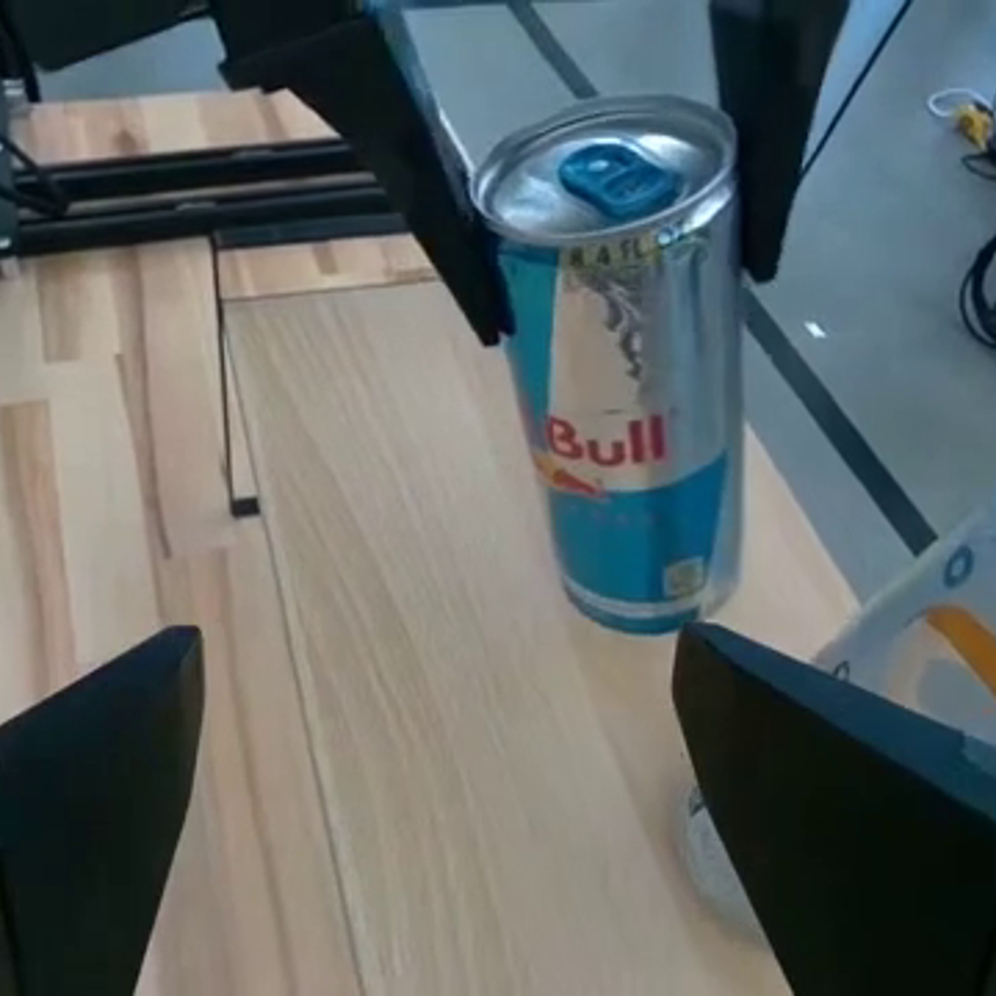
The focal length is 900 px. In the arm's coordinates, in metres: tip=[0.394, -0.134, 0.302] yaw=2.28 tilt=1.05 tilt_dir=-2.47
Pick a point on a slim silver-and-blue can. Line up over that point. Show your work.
Slim silver-and-blue can: pixel (623, 374)
Spot straight below the gripper: (361, 963)
Gap right in the picture ~ 0.046 m
Gap up in the picture ~ 0.086 m
Picture right, in the arm's axes = (cos(yaw), sin(yaw)) = (cos(2.28), sin(2.28)) = (-0.651, 0.759)
Picture up, in the arm's axes = (-sin(yaw), cos(yaw)) = (-0.759, -0.651)
Move = gap right * picture right + gap up * picture up = 0.046 * (-0.651, 0.759) + 0.086 * (-0.759, -0.651) = (-0.095, -0.021) m
New position = tip + move = (0.394, -0.134) + (-0.095, -0.021) = (0.299, -0.155) m
Length of the move = sqrt((-0.095)**2 + (-0.021)**2) = 0.097 m
Lined up to begin with (within 0.02 m)? 0.097 >= 0.02, so no
